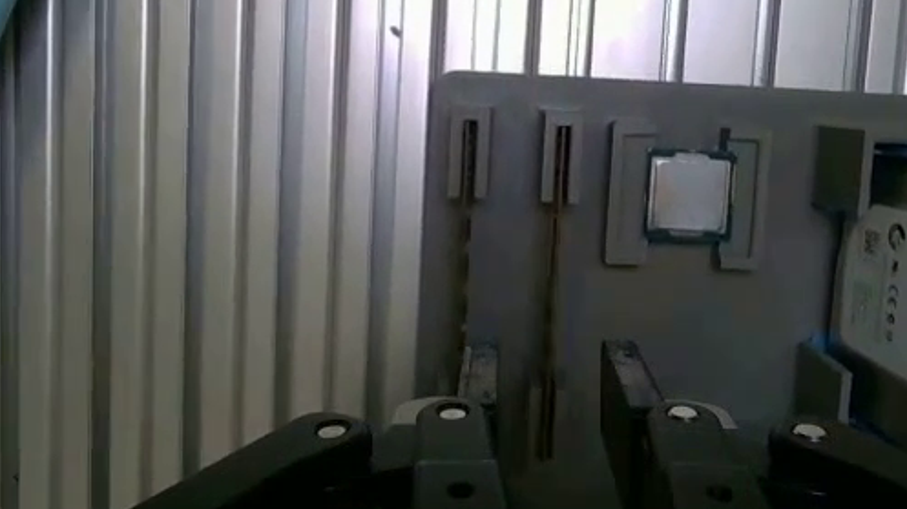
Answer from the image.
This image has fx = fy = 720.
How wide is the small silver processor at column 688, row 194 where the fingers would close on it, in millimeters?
My estimate is 33 mm.
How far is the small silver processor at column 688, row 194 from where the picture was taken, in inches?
Looks like 11.4 in.
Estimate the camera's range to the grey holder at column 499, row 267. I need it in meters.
Maybe 0.300 m.
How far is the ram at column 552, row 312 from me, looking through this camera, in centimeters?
Around 29.8 cm.
